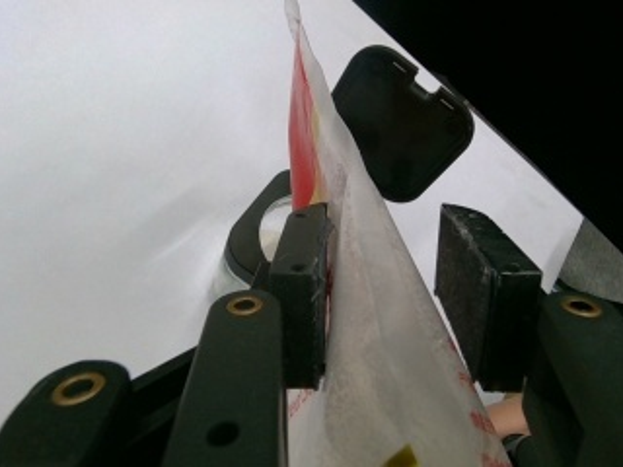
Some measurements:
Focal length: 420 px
Q1. For the surface at (211, 240) and the surface at (366, 257), how much farther from the camera is the first?
A1. Depth difference is 8.2 in.

Q2. How far are the surface at (135, 390) and the surface at (131, 143) from each other?
A2. Close to 10.8 in.

Q3. So which is further, the surface at (199, 306) or the surface at (544, 386)?
A3. The surface at (199, 306), it's more distant.

